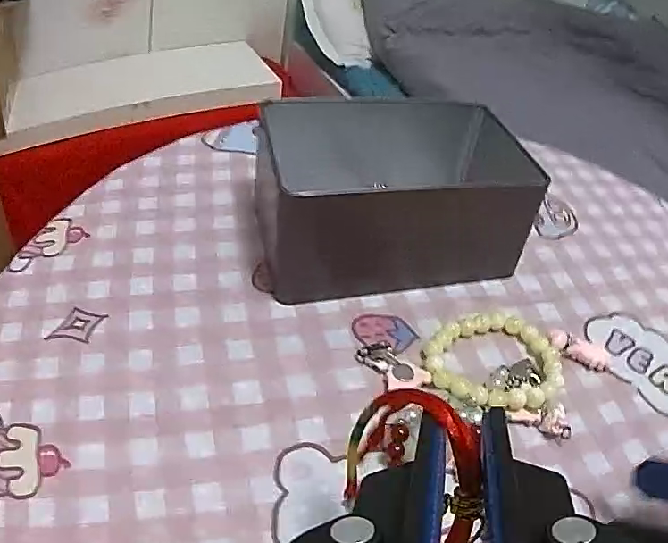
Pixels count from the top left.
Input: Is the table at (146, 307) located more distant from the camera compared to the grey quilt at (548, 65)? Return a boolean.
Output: False
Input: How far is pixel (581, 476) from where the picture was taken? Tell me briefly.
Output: Along the camera's viewing axis, pixel (581, 476) is 0.213 m out.
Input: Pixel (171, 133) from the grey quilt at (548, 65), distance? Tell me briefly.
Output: Pixel (171, 133) and the grey quilt at (548, 65) are 0.850 m apart.
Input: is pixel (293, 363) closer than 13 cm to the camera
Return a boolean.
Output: False
